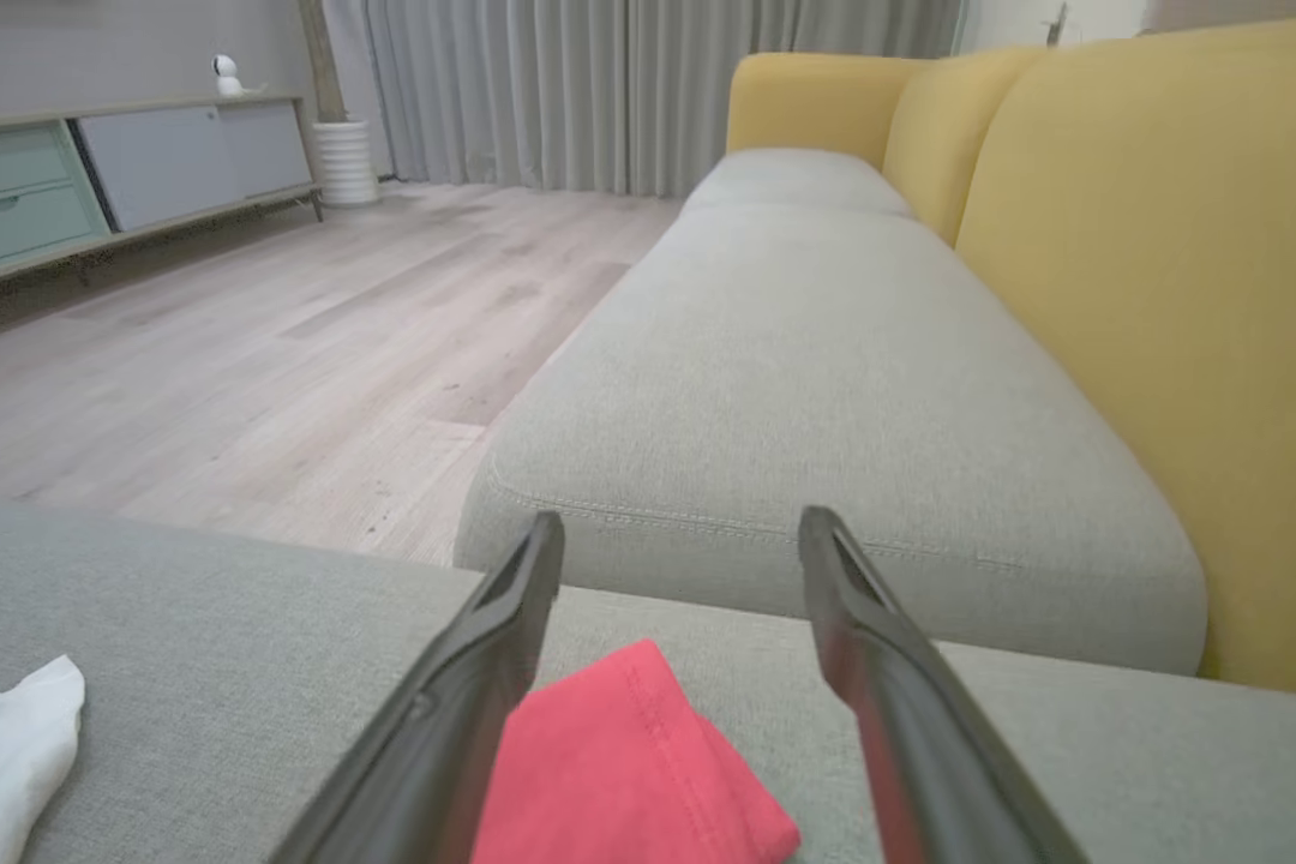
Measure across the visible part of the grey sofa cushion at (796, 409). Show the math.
Actual span ≈ 51.4 cm
Edges: (540, 372), (1135, 460)
Apparent span = √((1135 − 540)² + (460 − 372)²) = 601 px
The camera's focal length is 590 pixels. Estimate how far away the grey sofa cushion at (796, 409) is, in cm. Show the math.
Distance = focal length × actual span ÷ apparent span = 590 × 51.4 ÷ 601 = 50.5 cm
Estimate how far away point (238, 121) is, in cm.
204.4
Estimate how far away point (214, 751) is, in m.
0.207
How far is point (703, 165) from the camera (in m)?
3.142
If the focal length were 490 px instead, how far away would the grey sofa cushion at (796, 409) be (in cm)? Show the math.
Distance = focal length × actual span ÷ apparent span = 490 × 51.4 ÷ 601 = 41.9 cm
